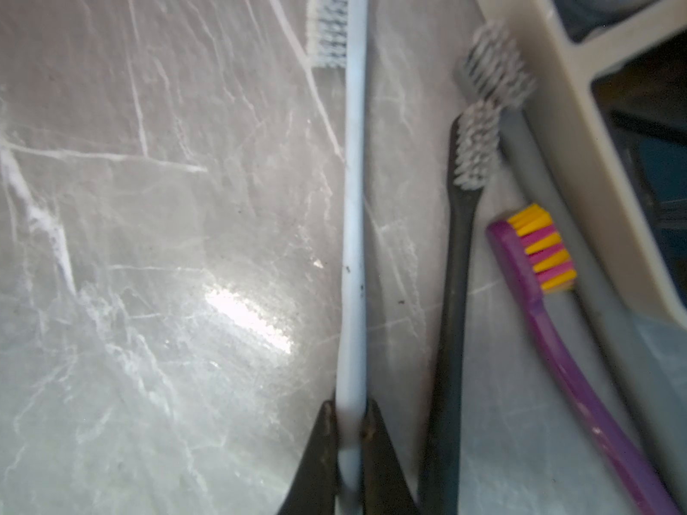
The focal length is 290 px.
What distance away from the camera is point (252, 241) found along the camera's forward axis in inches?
3.75

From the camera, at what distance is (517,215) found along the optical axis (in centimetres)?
8.1

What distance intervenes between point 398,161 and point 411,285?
0.037 meters

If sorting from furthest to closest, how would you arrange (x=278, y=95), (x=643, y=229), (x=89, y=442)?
1. (x=89, y=442)
2. (x=278, y=95)
3. (x=643, y=229)

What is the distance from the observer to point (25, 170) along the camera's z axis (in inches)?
3.92

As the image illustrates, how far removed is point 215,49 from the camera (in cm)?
8.9

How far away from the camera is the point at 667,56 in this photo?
69mm

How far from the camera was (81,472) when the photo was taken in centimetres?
11.1

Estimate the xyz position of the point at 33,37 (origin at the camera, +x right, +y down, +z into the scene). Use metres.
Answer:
(-0.101, -0.067, 0.094)

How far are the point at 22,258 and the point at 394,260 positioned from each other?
0.130 metres

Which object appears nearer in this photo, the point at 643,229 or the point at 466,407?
the point at 643,229

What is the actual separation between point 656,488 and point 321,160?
13.8cm

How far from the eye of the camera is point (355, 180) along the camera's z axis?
3.44 inches

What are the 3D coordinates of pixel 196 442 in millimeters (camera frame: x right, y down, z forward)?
(-53, 61, 106)

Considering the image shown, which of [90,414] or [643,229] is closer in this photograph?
[643,229]

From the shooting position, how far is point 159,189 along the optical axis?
9.6 centimetres

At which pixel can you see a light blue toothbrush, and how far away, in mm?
(354, 223), 89 mm

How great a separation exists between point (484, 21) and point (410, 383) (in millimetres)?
105
